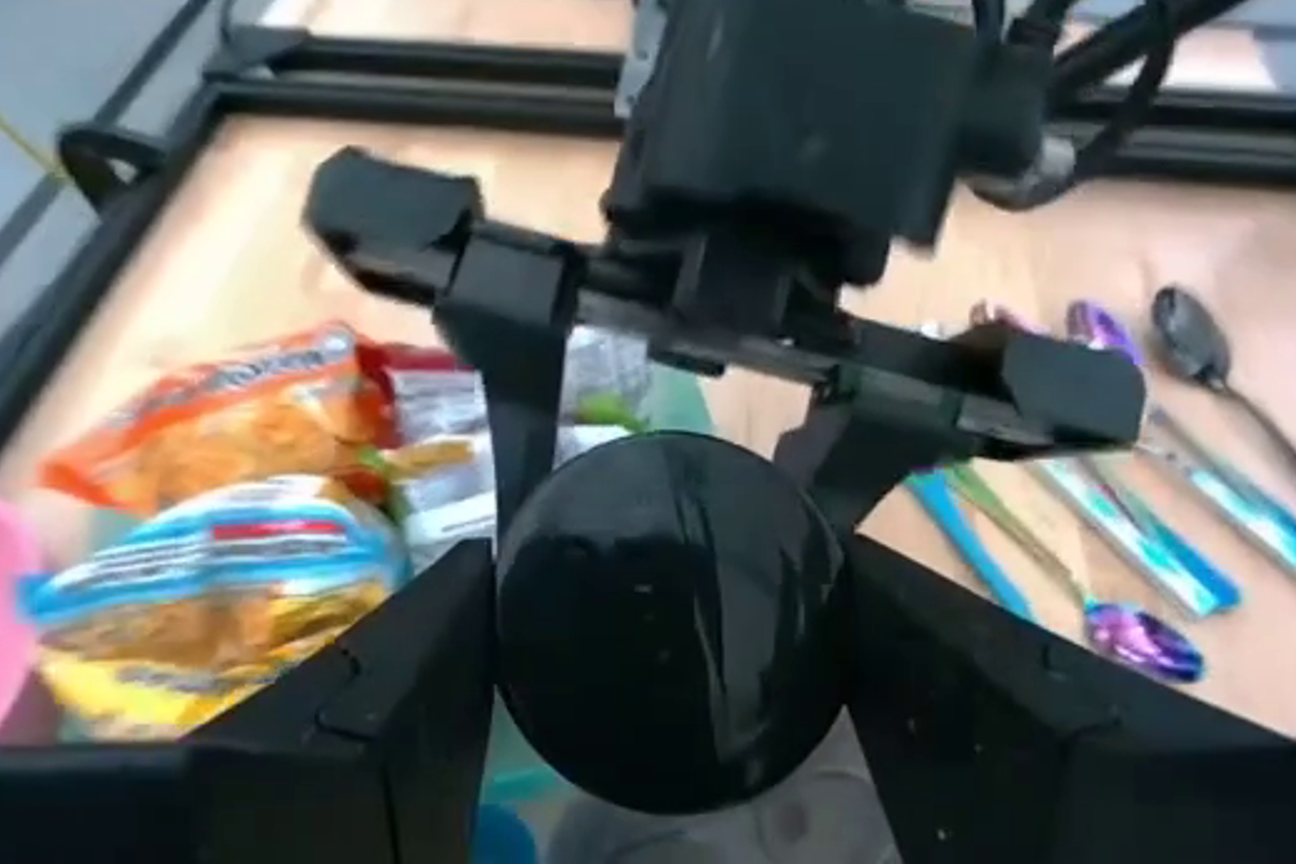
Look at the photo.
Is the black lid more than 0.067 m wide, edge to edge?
No
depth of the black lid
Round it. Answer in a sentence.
The camera is separated from the black lid by 0.09 m.
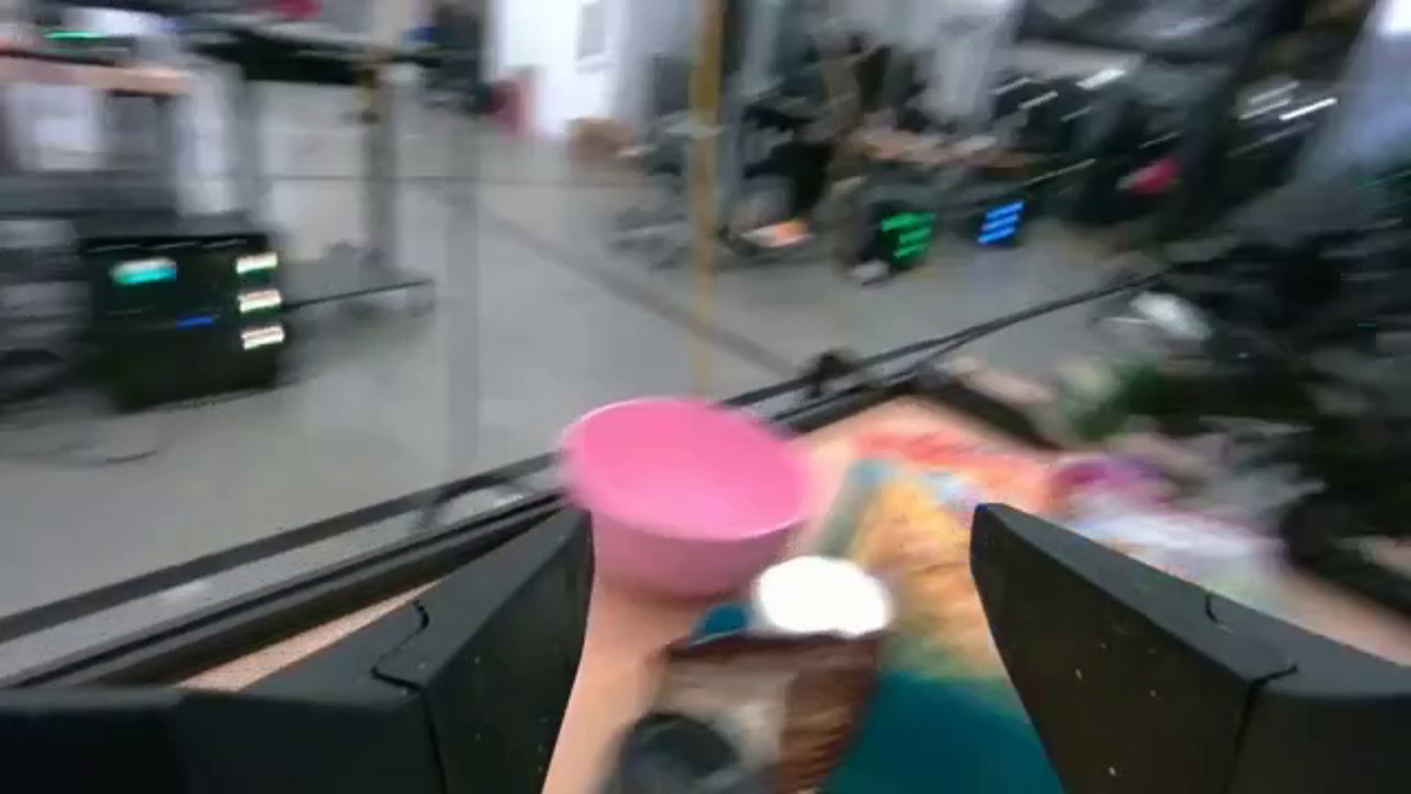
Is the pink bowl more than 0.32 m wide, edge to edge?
No
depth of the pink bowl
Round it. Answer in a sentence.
The camera is separated from the pink bowl by 0.48 m.
